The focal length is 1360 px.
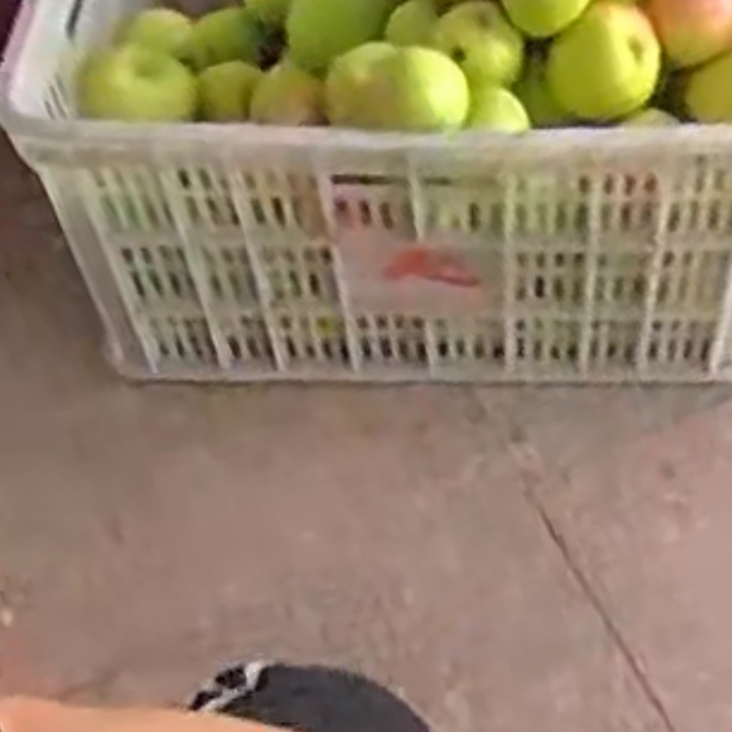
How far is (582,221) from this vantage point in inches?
36.43

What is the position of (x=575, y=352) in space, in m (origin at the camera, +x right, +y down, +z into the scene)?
(0.163, -0.010, 1.052)

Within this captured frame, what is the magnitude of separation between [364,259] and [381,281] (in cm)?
2.9

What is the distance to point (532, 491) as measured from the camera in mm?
1029

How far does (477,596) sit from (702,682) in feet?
0.58

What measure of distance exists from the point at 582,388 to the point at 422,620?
219 mm

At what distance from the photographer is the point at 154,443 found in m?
1.13

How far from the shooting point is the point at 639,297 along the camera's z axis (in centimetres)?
99.9

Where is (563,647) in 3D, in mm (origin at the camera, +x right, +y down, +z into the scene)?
(146, 208, 1003)

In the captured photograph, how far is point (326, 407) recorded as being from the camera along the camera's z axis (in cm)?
109.2

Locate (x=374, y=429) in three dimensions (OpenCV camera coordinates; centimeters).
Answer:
(0.7, 5.0, 108.0)

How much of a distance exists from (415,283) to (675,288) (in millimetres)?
191

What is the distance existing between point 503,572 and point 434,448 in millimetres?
114

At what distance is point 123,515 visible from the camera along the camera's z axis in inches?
44.82

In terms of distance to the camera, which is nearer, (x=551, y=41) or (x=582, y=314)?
(x=551, y=41)

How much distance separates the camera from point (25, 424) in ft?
3.81

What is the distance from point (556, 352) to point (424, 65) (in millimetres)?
258

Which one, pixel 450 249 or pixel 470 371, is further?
pixel 470 371

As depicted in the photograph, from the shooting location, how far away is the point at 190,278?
3.377 ft

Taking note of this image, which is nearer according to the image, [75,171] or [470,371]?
[75,171]

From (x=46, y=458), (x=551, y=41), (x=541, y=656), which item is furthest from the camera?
(x=46, y=458)

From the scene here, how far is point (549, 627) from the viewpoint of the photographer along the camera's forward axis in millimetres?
1007

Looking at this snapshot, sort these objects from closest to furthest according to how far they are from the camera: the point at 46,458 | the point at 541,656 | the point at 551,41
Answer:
1. the point at 551,41
2. the point at 541,656
3. the point at 46,458
